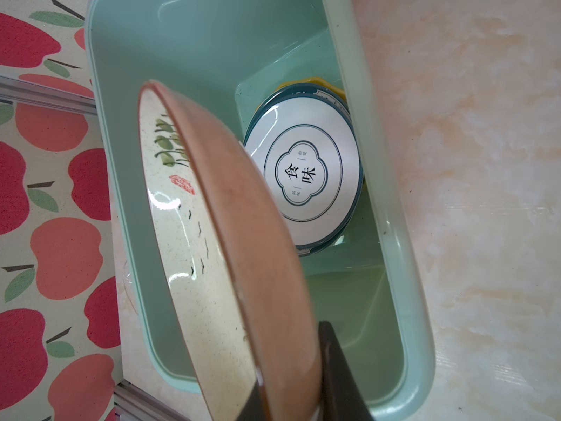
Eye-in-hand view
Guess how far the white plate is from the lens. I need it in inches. about 11.6in
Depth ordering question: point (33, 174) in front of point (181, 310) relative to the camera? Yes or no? no
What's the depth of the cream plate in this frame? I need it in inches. about 7.3in
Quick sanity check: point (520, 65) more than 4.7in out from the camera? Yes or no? yes
